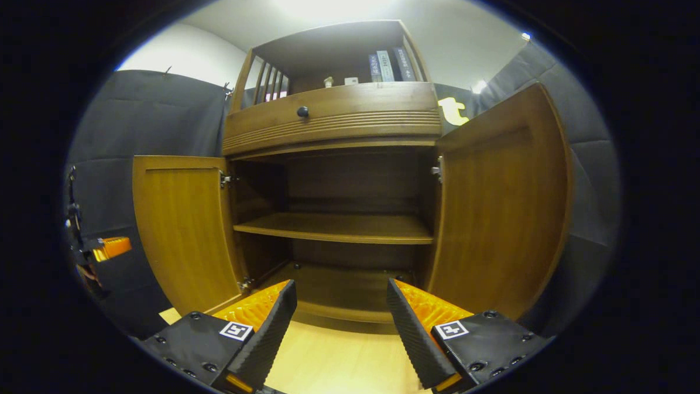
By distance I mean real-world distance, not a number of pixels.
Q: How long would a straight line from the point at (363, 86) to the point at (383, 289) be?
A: 0.693 m
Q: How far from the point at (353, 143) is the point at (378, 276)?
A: 0.591 m
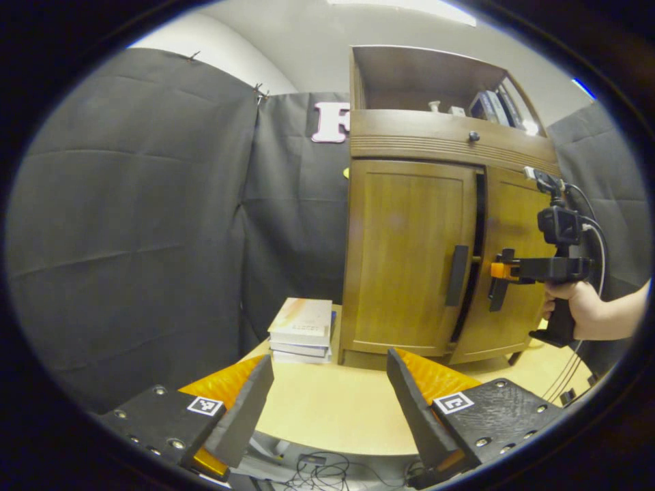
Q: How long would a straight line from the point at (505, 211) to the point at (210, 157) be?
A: 1.162 m
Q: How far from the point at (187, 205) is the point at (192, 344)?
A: 0.721 m
